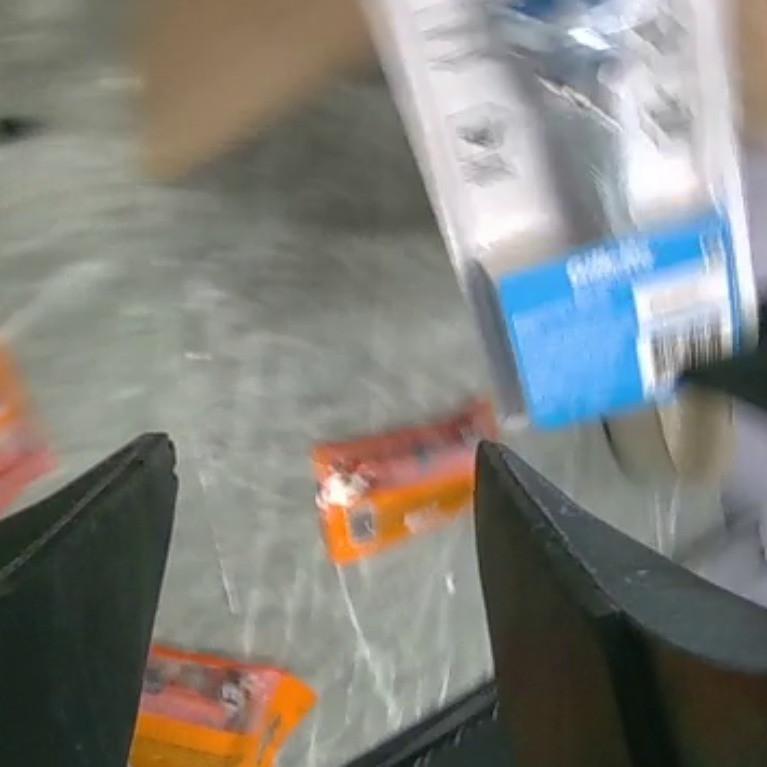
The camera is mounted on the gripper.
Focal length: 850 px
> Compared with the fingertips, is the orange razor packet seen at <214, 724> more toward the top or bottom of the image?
Bottom
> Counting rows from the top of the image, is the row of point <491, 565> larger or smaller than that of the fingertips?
Larger
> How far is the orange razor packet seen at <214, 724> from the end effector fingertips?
Roughly 13.0 inches
